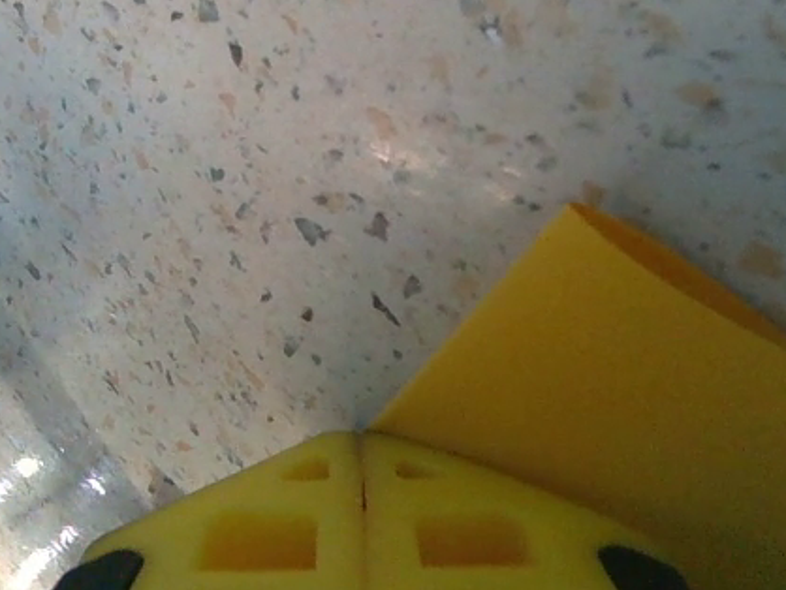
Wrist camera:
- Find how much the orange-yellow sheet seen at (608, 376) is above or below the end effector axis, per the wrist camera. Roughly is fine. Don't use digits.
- up: one inch
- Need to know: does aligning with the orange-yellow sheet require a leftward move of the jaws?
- no
